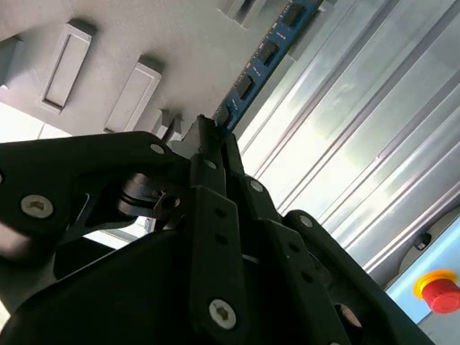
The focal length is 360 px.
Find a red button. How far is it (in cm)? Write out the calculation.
Pixel: (443, 297)
Edge pixels: (434, 281), (454, 310)
Size in the image = √((454 - 434)² + (310 - 281)²) = 35 px
Real size ≈ 2.7 cm
Distance = focal length × real size / size in the image = 360 × 2.7 / 35 = 27.8 cm
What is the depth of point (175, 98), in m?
0.24
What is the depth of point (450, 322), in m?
0.34
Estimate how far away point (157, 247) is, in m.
0.08
